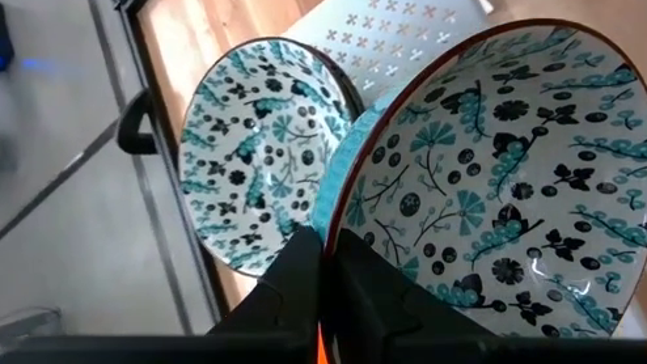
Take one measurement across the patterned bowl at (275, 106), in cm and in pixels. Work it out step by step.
Actual size ≈ 11.6 cm
Opposite edges: (206, 247), (305, 46)
Size in the image = sqrt((305 - 206)^2 + (247 - 46)^2) = 224 px
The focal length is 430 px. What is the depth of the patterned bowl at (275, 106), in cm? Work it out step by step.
Depth = focal length * actual size / size in the image = 430 * 11.6 / 224 = 22.3 cm
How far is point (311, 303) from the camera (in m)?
0.067
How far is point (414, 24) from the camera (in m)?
0.219
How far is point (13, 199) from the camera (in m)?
3.141
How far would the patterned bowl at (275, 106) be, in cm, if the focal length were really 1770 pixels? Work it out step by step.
Depth = focal length * actual size / size in the image = 1770 * 11.6 / 224 = 91.7 cm
